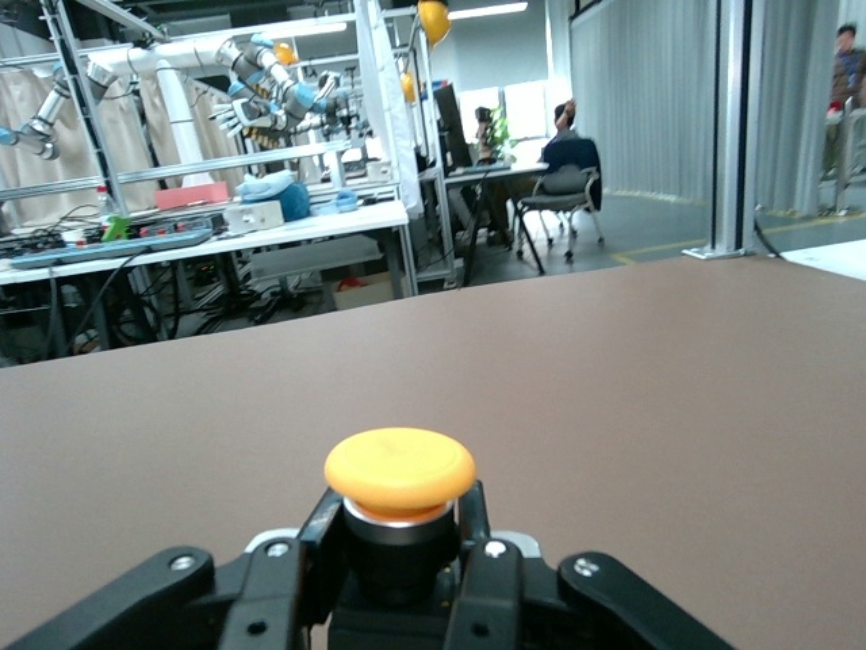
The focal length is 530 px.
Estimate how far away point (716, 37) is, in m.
0.556
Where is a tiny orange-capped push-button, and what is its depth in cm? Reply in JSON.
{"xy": [401, 474], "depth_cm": 12.1}
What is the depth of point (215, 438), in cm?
36.8
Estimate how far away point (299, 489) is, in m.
0.297
